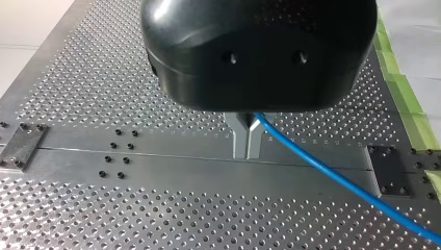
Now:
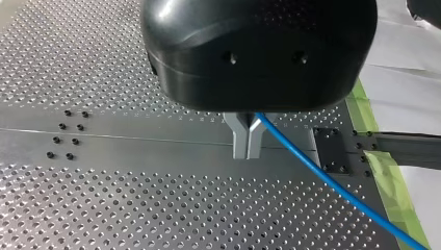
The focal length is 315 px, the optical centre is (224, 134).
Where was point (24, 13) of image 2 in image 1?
[76, 36]
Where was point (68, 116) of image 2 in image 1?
[118, 135]
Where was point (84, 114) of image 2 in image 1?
[134, 132]
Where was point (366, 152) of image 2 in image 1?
[427, 172]
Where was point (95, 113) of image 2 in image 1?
[144, 131]
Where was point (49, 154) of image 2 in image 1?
[101, 173]
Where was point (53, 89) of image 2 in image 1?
[104, 108]
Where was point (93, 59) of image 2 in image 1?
[140, 79]
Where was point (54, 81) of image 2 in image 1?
[104, 101]
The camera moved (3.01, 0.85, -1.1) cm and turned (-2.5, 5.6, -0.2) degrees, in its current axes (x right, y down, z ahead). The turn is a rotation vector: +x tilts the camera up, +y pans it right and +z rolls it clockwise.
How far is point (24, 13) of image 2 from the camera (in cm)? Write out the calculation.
In image 1: (76, 36)
Lens distortion: small
With the camera's turn undone = (76, 36) rotated by (2.5, -5.6, 0.2) degrees = (34, 14)
Disparity in x = 34 − 24 = 10 px
Pixels from centre = 34 − 224 = -190 px
Depth = (focal length × move right − pixels from centre × move ahead) ÷ disparity = (315 × 3.01 − (-190) × (-1.1)) ÷ 10 = (948.15 − 209) ÷ 10 = 739.15 ÷ 10 = 73.9 cm
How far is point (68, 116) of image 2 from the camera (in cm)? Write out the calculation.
In image 1: (118, 135)
Lens distortion: small
With the camera's turn undone = (118, 135) rotated by (2.5, -5.6, 0.2) degrees = (82, 121)
Disparity in x = 82 − 68 = 14 px
Pixels from centre = 82 − 224 = -142 px
Depth = (focal length × move right − pixels from centre × move ahead) ÷ disparity = (315 × 3.01 − (-142) × (-1.1)) ÷ 14 = (948.15 − 156.2) ÷ 14 = 791.95 ÷ 14 = 56.6 cm
